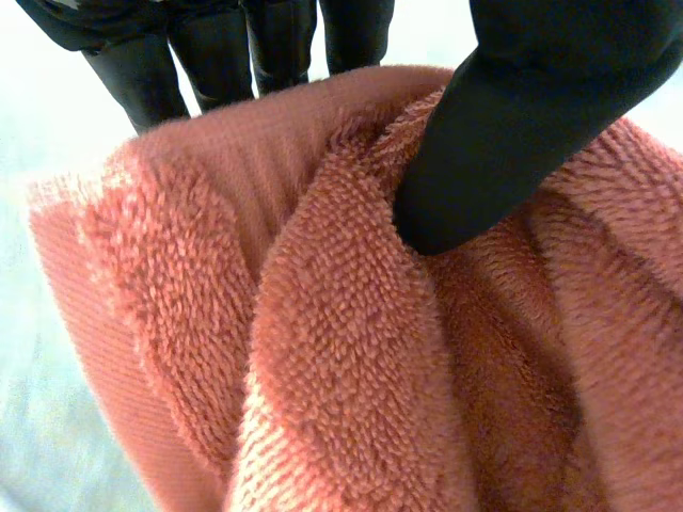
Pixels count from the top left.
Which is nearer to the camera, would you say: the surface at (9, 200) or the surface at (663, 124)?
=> the surface at (9, 200)
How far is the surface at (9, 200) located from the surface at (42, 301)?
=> 132 mm
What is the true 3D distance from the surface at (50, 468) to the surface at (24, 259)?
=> 237 mm
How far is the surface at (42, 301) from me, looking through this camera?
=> 481 mm
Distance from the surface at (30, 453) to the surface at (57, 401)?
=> 56 mm
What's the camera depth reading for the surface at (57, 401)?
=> 460 mm
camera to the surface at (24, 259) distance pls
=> 488 mm
